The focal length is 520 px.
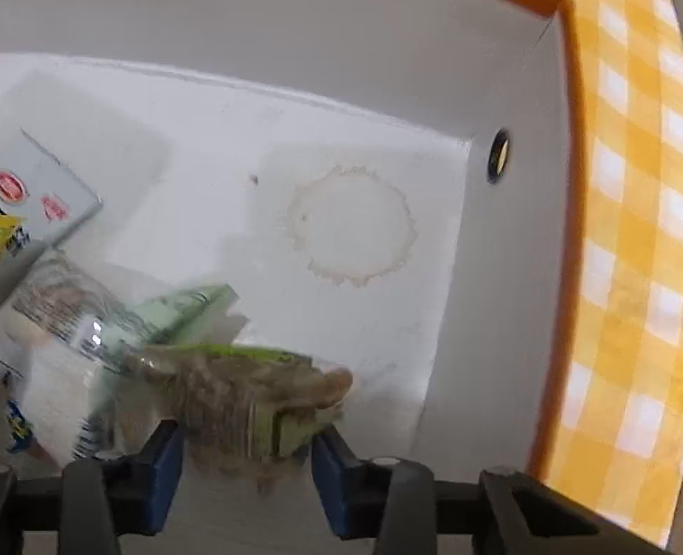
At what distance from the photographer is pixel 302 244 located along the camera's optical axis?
229mm

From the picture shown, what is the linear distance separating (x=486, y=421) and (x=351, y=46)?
0.148 meters

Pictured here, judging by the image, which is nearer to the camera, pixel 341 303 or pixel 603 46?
pixel 341 303

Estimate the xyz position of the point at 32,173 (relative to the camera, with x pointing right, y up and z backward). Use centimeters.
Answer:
(-14.5, 5.2, -21.7)

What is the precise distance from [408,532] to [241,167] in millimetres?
192

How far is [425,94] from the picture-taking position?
217 millimetres

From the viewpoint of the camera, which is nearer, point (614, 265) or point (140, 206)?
point (140, 206)

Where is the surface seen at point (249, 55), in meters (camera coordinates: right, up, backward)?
(-0.038, 0.099, -0.217)

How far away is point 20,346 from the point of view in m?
0.153

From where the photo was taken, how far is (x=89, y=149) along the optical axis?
0.226 metres

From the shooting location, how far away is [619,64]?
0.285 m

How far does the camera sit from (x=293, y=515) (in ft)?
0.660

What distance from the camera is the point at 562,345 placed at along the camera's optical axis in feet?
0.400

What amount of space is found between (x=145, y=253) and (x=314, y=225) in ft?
0.246

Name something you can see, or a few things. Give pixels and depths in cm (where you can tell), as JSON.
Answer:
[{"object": "red-logo packet", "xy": [45, 188], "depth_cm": 21.5}, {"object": "clear-and-white packet", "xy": [60, 371]}, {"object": "brown snack wrapper", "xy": [249, 392], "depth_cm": 13.1}, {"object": "pale green packet", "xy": [186, 308]}, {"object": "ring stain", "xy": [352, 230]}, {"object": "yellow checked cloth", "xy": [630, 117], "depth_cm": 27.6}]

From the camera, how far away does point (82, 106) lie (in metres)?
0.230

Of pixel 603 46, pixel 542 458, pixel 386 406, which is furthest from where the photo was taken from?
pixel 603 46

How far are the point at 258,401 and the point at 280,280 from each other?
99mm
